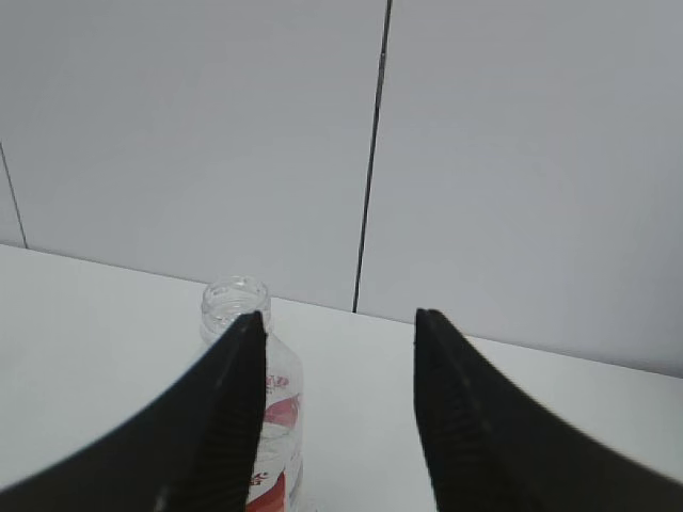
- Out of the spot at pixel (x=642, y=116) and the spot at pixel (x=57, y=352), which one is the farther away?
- The spot at pixel (x=57, y=352).
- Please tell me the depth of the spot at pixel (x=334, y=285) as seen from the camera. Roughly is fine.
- ~22 inches.
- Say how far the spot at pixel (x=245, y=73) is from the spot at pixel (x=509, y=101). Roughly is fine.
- ~9 inches.
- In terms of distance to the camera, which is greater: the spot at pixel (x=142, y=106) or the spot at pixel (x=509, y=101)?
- The spot at pixel (x=142, y=106).
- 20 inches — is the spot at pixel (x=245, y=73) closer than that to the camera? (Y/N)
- Y.
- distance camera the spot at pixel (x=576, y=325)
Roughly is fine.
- ~20 inches.
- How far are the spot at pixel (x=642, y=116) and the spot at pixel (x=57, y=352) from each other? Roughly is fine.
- ~21 inches.
